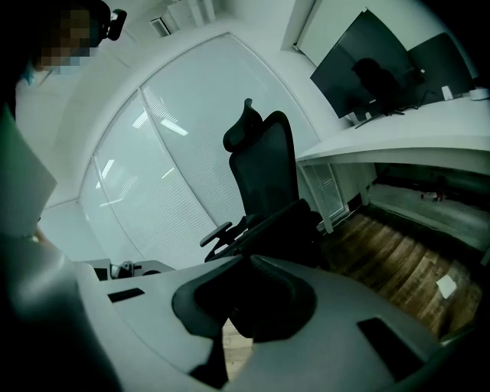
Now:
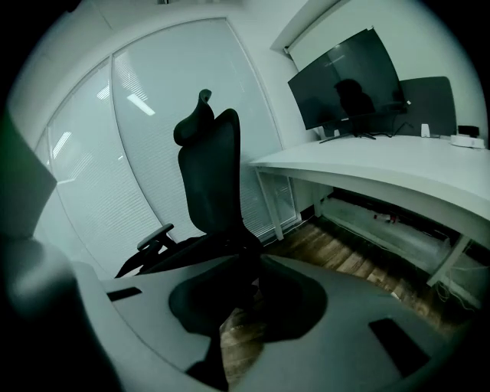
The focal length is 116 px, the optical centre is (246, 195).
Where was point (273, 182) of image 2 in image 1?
[317, 176]
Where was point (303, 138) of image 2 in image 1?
[338, 127]
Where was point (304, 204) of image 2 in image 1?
[350, 194]
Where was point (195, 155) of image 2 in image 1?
[247, 158]
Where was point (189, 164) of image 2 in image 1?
[241, 167]
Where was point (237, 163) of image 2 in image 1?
[292, 157]
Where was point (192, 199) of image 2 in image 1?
[247, 198]
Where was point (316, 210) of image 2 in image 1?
[363, 198]
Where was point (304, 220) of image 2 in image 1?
[352, 211]
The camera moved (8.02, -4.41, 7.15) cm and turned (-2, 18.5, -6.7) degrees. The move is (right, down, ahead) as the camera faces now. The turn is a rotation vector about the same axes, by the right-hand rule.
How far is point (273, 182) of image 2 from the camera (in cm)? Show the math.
Same point in image 1: (317, 176)
Lens distortion: too large to triangulate
Estimated depth ~ 102.8 cm
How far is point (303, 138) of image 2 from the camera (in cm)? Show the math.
Same point in image 1: (338, 127)
Lens distortion: too large to triangulate
Estimated depth ~ 97.1 cm
